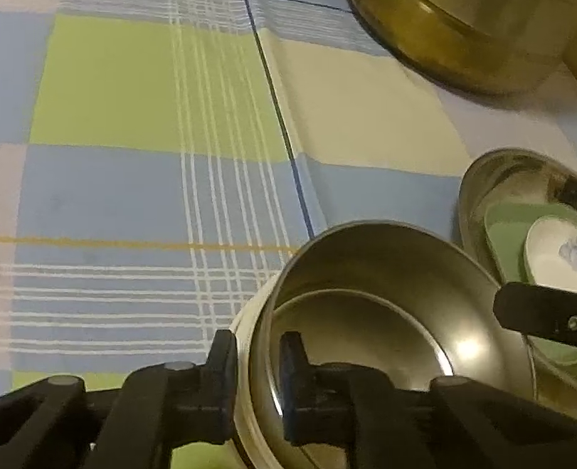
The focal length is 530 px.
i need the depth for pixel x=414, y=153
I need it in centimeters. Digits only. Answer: 41.4
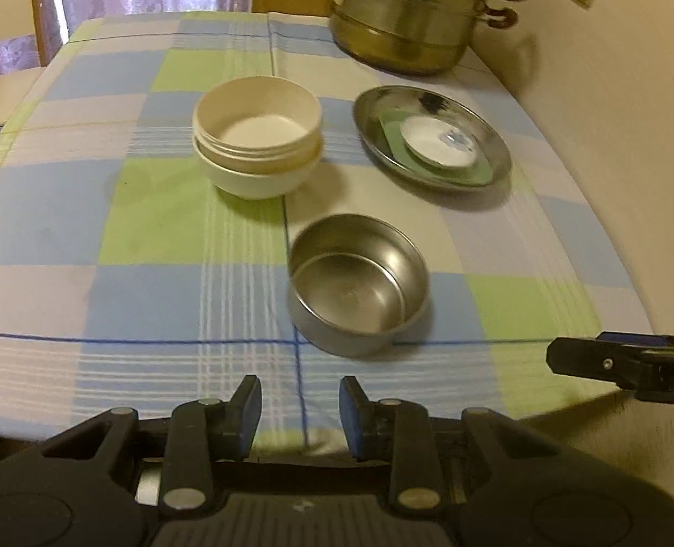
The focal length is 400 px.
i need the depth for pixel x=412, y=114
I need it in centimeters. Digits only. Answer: 52.4
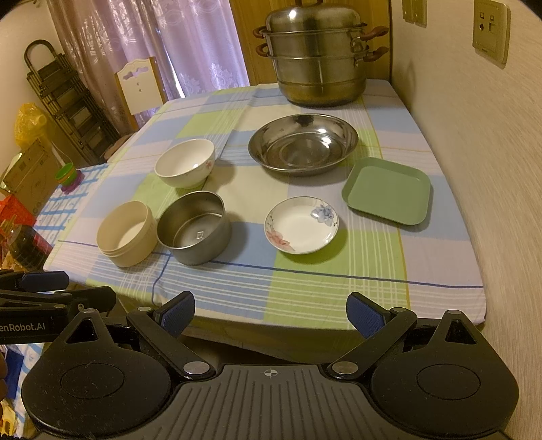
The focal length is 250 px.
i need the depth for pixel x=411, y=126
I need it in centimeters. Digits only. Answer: 49.3
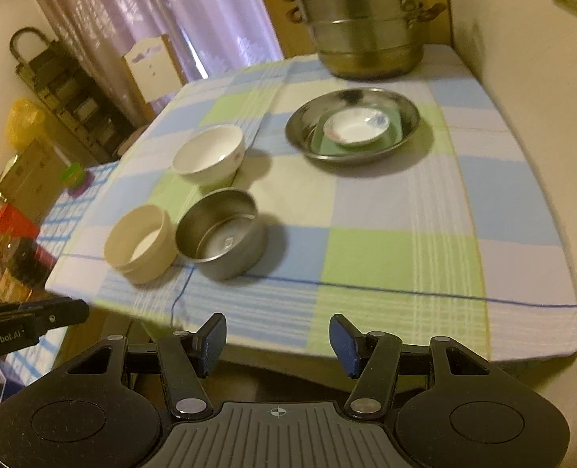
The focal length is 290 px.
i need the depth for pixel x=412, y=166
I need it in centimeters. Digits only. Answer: 37.8
